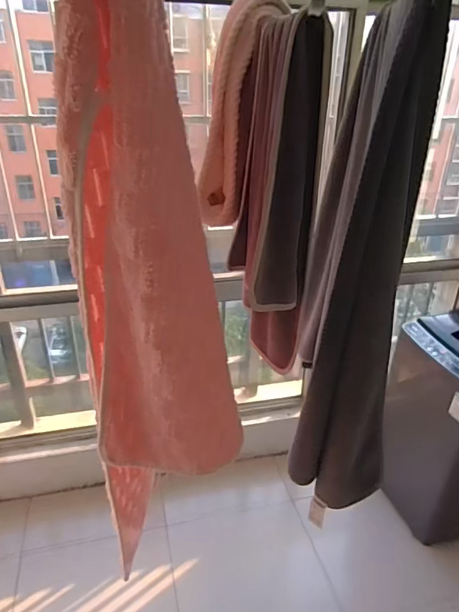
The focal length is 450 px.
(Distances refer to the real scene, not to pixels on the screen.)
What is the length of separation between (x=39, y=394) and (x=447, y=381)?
6.011 ft

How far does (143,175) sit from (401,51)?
304mm

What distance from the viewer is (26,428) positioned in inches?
85.87

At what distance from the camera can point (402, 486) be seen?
1995mm

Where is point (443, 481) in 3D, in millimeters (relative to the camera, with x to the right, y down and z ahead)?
(886, 727, 1845)

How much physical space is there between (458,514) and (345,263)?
187.9 centimetres

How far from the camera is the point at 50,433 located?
223.7cm

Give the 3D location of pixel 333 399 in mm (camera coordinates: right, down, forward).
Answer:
(151, 136, 651)

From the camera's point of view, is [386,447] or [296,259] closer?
[296,259]

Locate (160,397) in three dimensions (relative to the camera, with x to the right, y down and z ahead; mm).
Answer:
(-69, 92, 451)

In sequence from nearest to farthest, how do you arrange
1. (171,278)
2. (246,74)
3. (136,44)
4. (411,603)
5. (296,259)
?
(136,44) → (171,278) → (296,259) → (246,74) → (411,603)

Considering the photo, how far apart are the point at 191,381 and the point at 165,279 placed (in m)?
0.115

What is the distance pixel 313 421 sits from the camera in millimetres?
690

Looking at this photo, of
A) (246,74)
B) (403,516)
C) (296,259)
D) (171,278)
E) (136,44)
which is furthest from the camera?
(403,516)

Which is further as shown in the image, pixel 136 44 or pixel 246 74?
pixel 246 74

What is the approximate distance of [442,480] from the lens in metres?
1.846

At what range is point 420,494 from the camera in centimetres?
193.4

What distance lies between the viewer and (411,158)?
1.637 feet

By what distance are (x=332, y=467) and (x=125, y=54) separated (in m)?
0.604

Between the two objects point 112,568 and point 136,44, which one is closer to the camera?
point 136,44

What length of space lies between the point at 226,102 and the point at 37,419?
6.657ft

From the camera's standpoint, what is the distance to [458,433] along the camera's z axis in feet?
5.602

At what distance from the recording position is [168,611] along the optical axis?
5.655 ft
